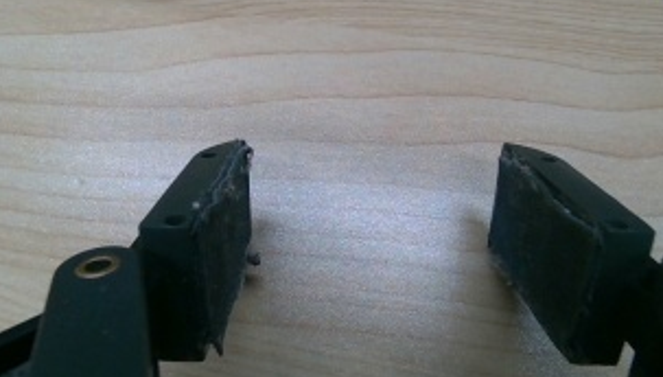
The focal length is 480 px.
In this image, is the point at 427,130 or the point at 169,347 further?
the point at 427,130

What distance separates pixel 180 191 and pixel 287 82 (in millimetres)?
63

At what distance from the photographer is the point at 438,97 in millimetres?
125

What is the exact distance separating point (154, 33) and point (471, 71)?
0.091m

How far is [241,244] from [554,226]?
0.172 feet

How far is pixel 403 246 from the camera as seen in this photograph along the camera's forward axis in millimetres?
107

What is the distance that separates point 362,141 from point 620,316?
0.225 feet

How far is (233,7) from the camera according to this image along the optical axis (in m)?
0.140

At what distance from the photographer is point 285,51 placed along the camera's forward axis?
13.2 centimetres

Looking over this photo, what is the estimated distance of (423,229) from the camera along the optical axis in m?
0.109

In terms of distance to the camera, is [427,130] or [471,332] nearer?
[471,332]

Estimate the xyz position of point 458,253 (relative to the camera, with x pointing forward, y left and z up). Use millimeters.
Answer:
(107, -28, -14)

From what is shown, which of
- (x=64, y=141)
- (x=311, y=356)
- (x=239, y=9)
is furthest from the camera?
(x=239, y=9)

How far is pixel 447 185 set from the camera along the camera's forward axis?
114 millimetres

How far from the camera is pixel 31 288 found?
0.103 meters

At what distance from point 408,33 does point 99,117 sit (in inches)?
3.43

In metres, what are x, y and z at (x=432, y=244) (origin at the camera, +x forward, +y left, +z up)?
(0.107, -0.023, -0.012)

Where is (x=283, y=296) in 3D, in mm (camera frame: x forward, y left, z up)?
(102, 10, -23)

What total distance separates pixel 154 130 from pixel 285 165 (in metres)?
0.035

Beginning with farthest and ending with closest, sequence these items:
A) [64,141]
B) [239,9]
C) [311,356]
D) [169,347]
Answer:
[239,9], [64,141], [311,356], [169,347]

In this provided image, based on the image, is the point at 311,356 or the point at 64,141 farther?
the point at 64,141

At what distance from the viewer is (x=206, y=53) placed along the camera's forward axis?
0.132 m

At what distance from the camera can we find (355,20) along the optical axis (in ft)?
0.451
